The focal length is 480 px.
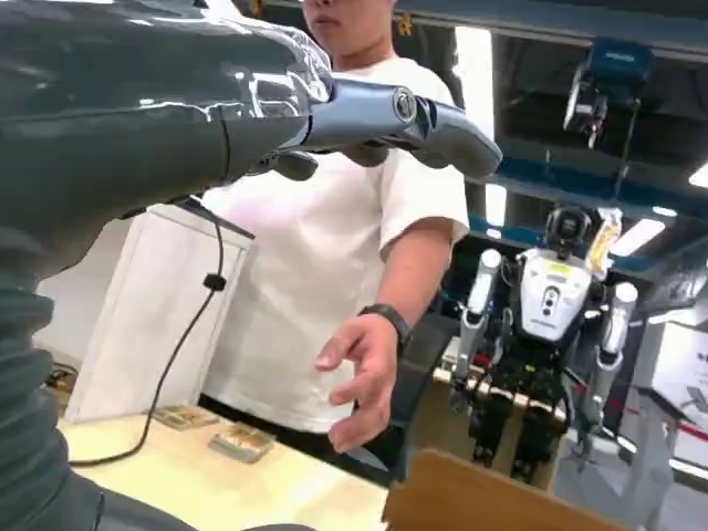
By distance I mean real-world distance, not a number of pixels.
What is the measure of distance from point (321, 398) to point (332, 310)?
0.436ft

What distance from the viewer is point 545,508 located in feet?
0.791

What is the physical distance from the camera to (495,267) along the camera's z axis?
6.754 ft

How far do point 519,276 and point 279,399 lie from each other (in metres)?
1.525

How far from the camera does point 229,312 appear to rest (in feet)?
2.453

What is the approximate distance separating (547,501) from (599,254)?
1891 millimetres

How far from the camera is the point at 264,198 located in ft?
2.493

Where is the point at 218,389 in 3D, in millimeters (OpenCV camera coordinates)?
(-204, 188, 729)

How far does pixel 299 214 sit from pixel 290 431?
33.3 centimetres

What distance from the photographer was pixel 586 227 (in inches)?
80.74

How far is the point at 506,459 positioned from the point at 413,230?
69.72 inches

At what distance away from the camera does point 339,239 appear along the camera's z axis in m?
0.733

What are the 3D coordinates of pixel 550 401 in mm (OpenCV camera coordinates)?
(806, 556, 1941)

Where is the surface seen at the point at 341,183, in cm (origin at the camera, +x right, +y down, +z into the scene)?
(-1.9, -12.5, 73.1)

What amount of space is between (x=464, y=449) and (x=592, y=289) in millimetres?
1389

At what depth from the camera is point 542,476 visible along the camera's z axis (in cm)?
209.2

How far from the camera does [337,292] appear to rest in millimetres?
728

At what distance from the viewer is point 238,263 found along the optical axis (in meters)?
0.684
